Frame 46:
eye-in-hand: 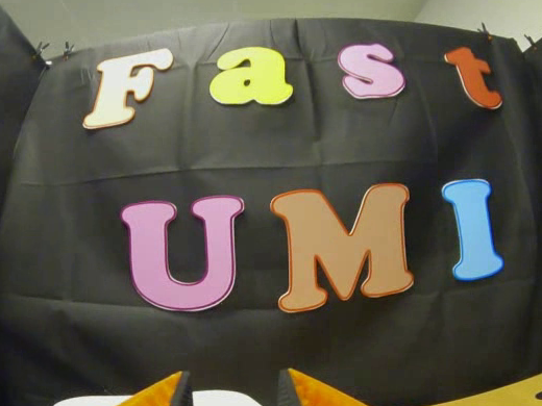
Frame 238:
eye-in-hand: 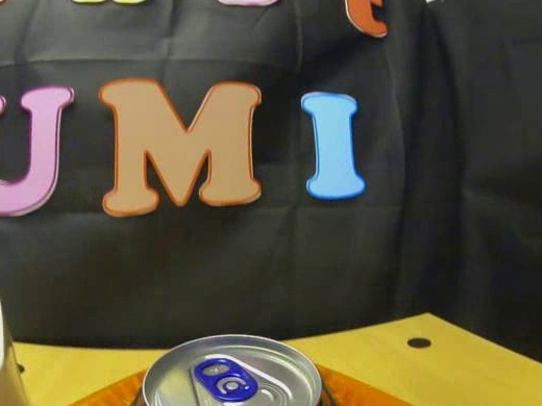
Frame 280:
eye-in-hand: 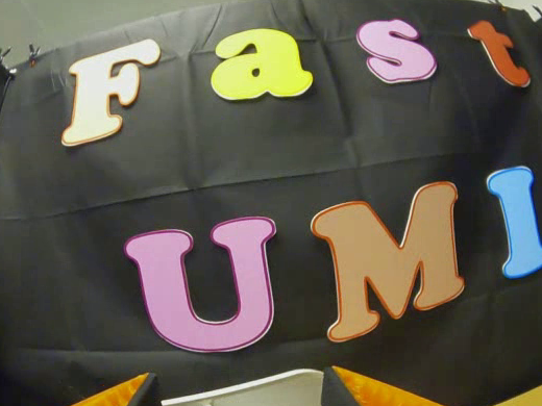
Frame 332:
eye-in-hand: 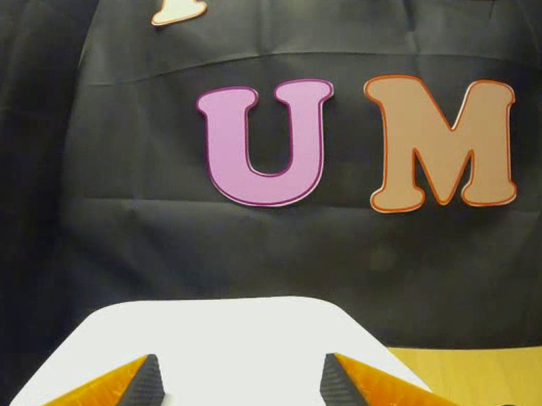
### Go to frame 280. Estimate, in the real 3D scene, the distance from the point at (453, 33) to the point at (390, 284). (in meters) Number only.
0.785

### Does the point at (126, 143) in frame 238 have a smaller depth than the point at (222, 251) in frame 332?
yes

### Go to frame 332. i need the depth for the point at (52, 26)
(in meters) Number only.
0.602

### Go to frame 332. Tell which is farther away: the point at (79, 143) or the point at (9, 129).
point at (79, 143)

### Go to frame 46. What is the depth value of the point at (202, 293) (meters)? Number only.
0.711

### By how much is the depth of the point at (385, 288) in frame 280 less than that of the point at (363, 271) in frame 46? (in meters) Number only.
0.118

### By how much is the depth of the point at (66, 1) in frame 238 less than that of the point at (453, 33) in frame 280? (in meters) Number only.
0.176

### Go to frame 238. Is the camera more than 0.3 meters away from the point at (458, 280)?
yes

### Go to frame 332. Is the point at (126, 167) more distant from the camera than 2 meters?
no

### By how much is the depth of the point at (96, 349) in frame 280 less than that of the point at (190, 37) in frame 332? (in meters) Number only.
0.146

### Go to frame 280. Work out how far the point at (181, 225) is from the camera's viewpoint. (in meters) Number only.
0.625

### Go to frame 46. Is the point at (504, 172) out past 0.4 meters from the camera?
yes

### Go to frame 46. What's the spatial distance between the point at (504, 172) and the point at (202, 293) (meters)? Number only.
0.879

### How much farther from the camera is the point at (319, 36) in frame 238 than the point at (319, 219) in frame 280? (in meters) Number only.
0.135

